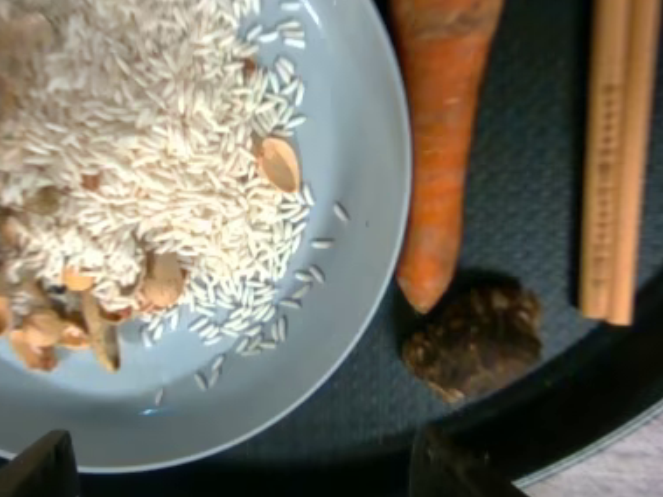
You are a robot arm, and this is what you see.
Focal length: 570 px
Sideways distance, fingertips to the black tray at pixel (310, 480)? Right by 23 millimeters.
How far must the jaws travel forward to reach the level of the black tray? 80 millimeters.
